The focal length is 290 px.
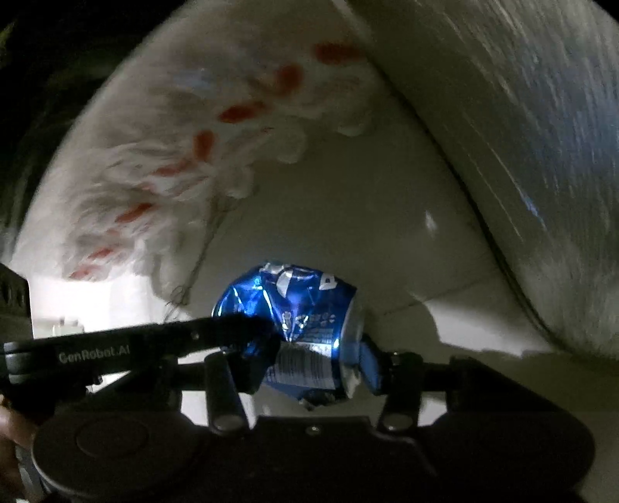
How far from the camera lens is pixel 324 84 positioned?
0.492ft

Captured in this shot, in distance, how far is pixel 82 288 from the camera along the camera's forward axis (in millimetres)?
496

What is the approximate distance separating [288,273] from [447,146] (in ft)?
0.498

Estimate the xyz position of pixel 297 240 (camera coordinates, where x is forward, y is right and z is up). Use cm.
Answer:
(24.9, -1.7, 2.4)

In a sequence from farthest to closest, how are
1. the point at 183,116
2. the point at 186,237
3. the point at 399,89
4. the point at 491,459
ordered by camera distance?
the point at 186,237
the point at 399,89
the point at 183,116
the point at 491,459

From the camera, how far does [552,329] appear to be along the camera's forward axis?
155mm

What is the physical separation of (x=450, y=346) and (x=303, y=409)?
13.3 centimetres

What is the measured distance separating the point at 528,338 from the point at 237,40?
0.841 ft

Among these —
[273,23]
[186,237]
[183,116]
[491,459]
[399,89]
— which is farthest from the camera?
[186,237]

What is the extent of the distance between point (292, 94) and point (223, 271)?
0.189 metres

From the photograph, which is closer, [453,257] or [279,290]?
[279,290]

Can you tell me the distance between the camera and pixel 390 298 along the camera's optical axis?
210mm

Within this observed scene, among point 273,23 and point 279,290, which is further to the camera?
point 279,290

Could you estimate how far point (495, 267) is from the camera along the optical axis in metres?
0.181

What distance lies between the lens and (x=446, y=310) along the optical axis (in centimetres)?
19.2

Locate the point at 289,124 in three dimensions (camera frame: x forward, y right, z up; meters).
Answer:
(0.176, -0.019, 0.097)

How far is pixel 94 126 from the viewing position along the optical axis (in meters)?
0.101

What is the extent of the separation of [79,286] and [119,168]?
22.56 inches

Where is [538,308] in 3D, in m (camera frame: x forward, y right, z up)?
(0.160, 0.159, -0.029)

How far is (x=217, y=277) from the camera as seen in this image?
287 millimetres

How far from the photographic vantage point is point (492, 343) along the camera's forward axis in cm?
17.7

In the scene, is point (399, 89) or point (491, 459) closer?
point (491, 459)

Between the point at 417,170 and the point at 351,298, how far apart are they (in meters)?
0.127
